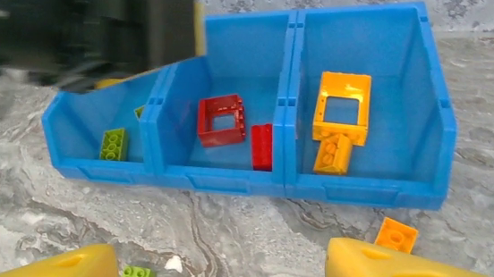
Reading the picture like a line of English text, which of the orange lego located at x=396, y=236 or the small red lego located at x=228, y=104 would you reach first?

The small red lego.

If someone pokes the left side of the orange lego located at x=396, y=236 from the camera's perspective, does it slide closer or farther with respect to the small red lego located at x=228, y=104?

Farther.

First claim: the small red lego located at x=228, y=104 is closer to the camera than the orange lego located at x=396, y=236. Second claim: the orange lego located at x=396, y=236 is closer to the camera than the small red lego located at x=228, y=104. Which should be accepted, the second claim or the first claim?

The second claim.

